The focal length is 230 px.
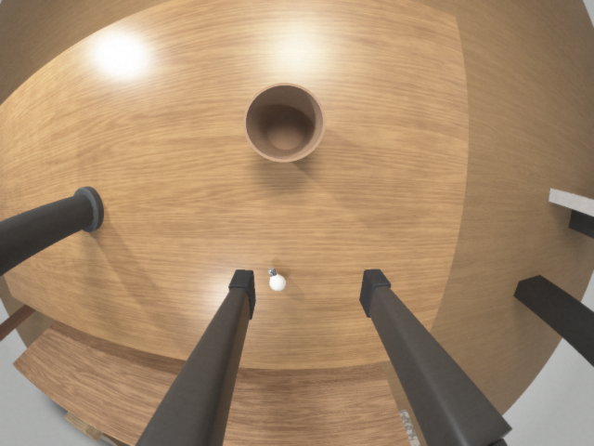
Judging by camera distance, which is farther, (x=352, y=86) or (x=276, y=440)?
(x=276, y=440)

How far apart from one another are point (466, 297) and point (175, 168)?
5.319ft

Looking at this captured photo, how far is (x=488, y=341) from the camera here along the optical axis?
132.7 cm

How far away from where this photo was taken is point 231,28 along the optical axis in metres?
0.262

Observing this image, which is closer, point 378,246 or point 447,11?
point 378,246

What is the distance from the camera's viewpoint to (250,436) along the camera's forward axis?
44.9 centimetres

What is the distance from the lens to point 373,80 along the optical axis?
292 millimetres

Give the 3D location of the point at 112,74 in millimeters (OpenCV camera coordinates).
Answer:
(-334, -268, 266)

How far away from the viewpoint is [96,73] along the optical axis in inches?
10.25

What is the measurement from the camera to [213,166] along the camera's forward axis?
1.064 ft

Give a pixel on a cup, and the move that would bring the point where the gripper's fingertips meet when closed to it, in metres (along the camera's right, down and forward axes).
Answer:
(284, 122), offset (-0.024, -0.174, 0.191)

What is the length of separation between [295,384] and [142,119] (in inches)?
32.61

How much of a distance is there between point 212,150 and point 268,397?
2.350 feet

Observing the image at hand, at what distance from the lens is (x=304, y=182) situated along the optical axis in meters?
0.334

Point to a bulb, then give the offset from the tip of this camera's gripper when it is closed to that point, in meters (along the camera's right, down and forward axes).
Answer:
(276,280), offset (-0.039, 0.056, 0.238)

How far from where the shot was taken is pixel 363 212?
34.9 centimetres

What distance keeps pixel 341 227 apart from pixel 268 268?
13.0 cm

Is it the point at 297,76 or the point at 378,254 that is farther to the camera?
the point at 378,254

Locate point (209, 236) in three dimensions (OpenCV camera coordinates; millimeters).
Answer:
(-140, 22, 354)
